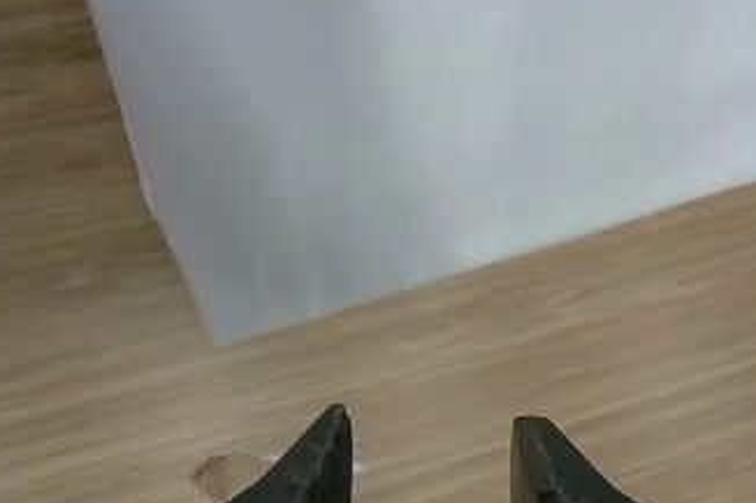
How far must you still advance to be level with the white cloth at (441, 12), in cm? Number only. 3.5
